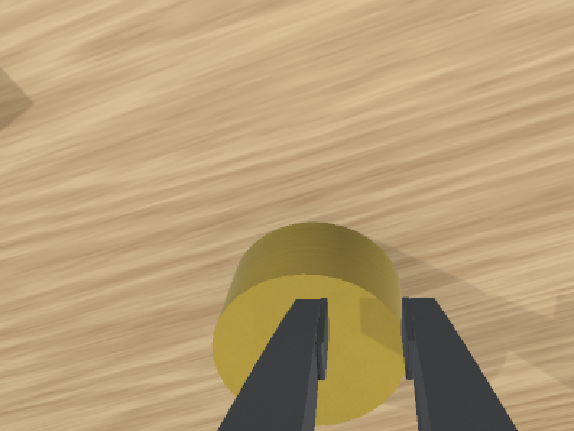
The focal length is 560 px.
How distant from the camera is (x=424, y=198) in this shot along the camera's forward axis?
168mm

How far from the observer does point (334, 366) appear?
0.536 feet

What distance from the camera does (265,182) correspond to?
0.172 metres

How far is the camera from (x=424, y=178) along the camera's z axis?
16.5 cm

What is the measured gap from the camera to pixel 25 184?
182 millimetres

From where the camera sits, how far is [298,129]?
0.163 m

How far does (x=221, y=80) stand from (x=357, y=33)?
0.039 m

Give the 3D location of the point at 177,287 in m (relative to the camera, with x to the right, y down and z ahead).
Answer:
(-0.036, 0.024, 0.193)

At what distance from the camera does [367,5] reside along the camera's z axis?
0.475 ft

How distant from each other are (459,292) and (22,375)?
6.36 inches

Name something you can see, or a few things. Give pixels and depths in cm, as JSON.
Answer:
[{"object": "cap", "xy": [352, 314], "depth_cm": 15.4}]

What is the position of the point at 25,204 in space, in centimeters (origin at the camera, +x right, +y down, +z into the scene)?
(-8.0, -0.3, 18.5)

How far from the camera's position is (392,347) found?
158 millimetres
